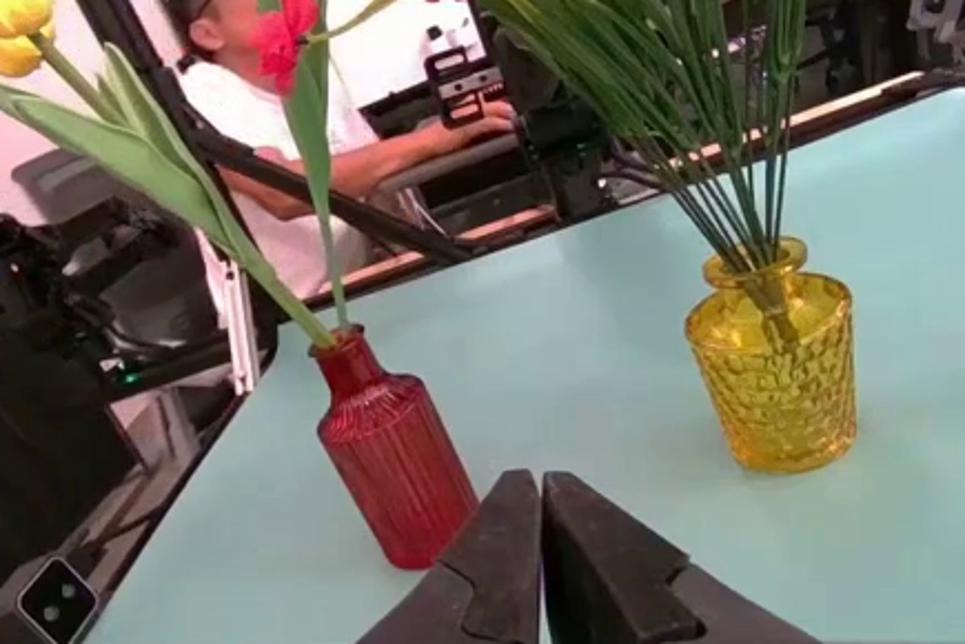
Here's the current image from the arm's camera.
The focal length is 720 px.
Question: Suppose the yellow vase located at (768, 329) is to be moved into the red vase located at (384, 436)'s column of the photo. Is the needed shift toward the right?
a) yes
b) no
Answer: b) no

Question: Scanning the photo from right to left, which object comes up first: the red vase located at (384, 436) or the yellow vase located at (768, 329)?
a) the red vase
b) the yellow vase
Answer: b) the yellow vase

